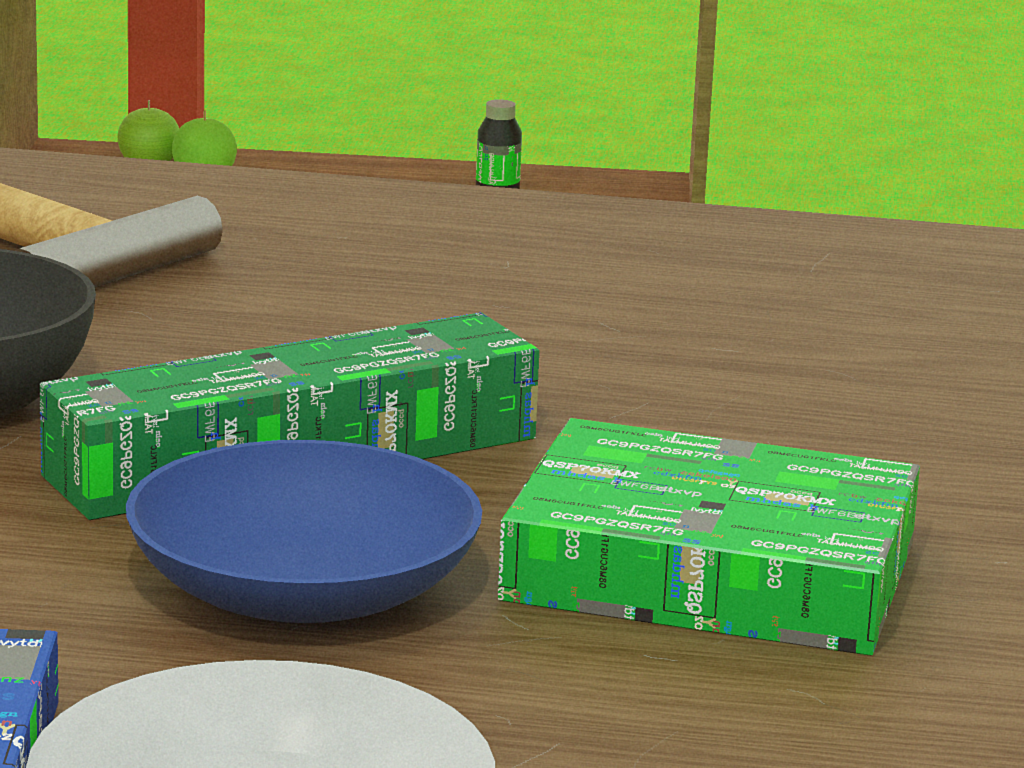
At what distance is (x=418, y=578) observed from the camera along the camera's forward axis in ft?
3.56

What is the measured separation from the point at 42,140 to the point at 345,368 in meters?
2.16

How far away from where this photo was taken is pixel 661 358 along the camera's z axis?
1.37 meters

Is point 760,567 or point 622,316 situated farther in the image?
point 622,316

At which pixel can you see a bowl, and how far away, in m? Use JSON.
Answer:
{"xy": [303, 527], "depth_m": 1.169}

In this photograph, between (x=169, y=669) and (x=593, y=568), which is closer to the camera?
(x=169, y=669)

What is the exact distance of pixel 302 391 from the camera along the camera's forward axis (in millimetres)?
1210

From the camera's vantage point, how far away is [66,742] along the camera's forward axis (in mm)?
981

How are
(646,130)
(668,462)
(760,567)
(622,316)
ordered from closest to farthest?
(760,567)
(668,462)
(622,316)
(646,130)

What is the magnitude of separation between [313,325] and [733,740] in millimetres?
411

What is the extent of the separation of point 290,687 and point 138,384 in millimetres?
218

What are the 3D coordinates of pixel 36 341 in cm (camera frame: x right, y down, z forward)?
(-18.7, -1.7, 123.3)

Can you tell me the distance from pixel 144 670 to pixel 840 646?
0.24m

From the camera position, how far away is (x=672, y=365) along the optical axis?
135.9 cm

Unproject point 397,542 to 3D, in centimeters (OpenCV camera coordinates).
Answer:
(-4.2, 5.8, 115.7)

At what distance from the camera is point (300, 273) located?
145.1 cm

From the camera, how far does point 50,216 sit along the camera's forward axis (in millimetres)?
1442

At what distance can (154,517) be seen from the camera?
3.729 ft
